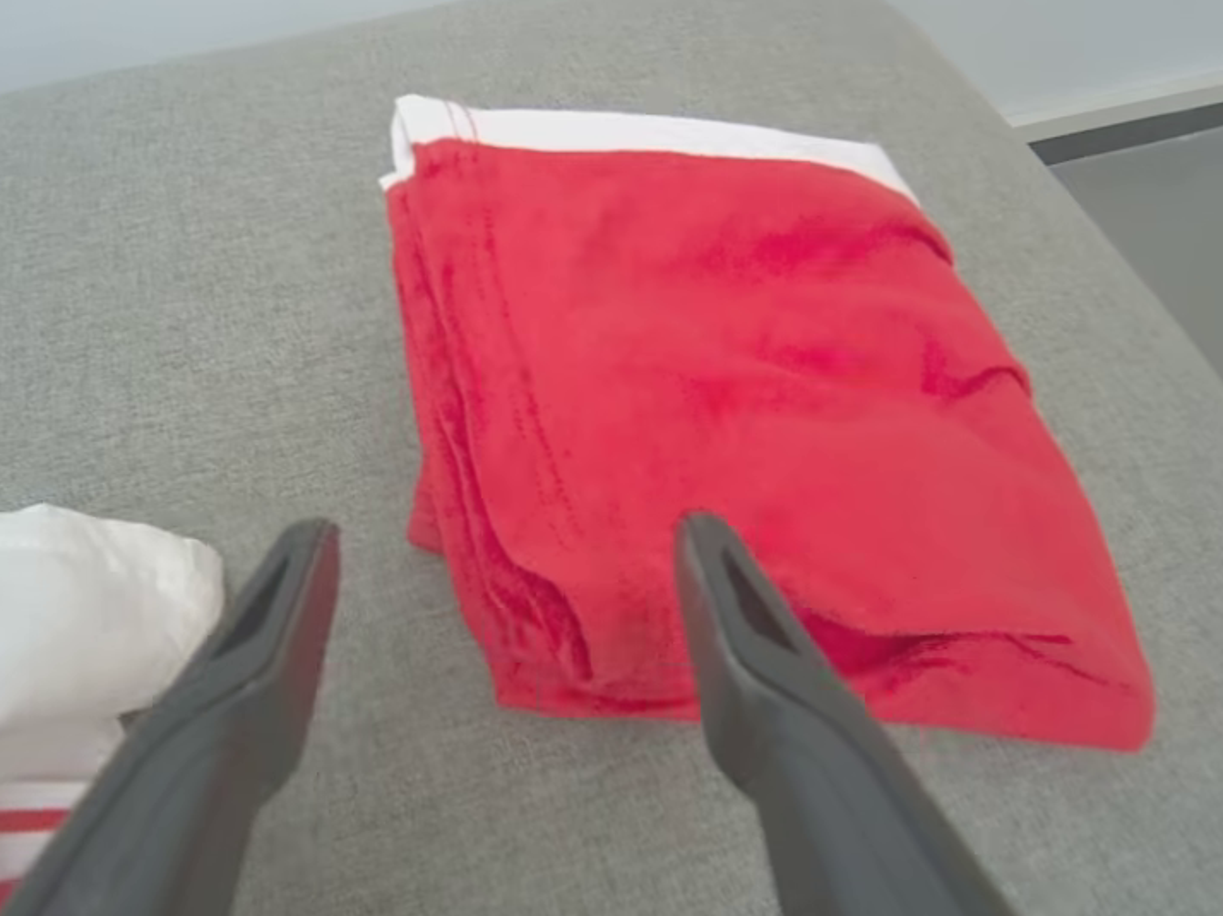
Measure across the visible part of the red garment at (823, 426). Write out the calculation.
Physical size: about 16.0 cm
Opposite edges: (415, 401), (1053, 441)
Size in the image = sqrt((1053 - 415)^2 + (441 - 401)^2) = 639 px
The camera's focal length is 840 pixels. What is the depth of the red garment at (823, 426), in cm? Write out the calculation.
Distance = focal length * physical size / size in the image = 840 * 16.0 / 639 = 21.0 cm
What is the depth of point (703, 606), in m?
0.097
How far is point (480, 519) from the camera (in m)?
0.173
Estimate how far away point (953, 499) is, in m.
0.185
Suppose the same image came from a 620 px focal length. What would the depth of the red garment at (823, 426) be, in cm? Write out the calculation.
Distance = focal length * physical size / size in the image = 620 * 16.0 / 639 = 15.5 cm
